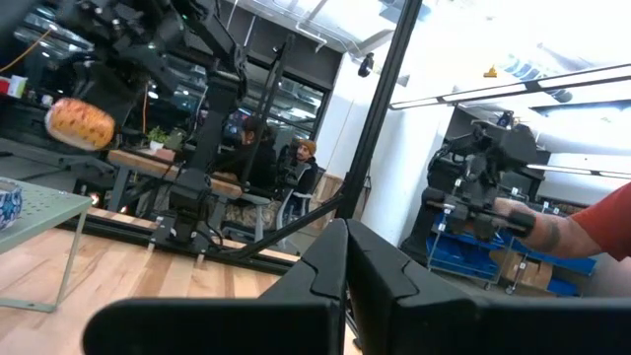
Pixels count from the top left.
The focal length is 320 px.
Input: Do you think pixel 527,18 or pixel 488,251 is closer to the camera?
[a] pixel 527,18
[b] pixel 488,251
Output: a
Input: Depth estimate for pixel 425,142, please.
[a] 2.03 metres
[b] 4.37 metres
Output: b
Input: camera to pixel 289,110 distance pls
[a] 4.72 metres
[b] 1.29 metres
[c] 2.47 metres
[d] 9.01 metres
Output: a
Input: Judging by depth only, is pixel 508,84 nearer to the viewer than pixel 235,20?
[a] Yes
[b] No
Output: a
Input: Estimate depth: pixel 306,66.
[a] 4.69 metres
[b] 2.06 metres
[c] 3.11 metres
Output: a
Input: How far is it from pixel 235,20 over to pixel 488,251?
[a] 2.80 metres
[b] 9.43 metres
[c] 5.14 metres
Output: c
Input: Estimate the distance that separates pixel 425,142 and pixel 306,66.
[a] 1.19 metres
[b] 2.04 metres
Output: b
